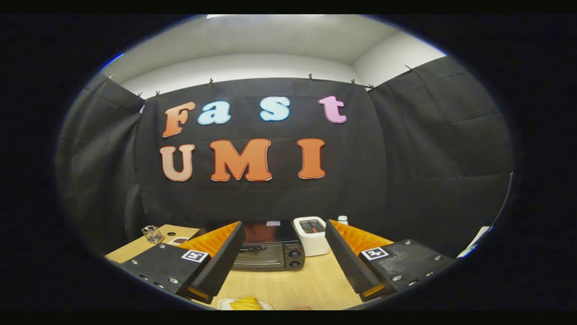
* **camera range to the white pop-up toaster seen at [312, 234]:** 594 millimetres.
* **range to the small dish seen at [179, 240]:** 650 millimetres.
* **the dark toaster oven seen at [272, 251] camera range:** 480 millimetres.
